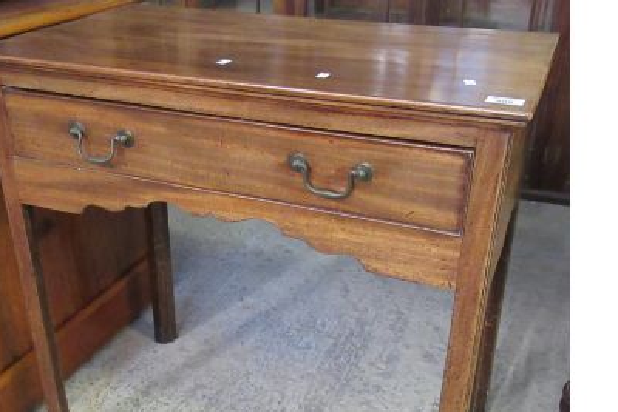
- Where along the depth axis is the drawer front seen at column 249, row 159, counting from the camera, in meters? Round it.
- 1.53m
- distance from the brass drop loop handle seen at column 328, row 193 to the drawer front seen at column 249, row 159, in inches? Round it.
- 5in
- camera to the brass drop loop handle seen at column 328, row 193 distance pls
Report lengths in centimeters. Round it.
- 149cm
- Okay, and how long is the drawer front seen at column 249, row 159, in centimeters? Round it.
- 64cm
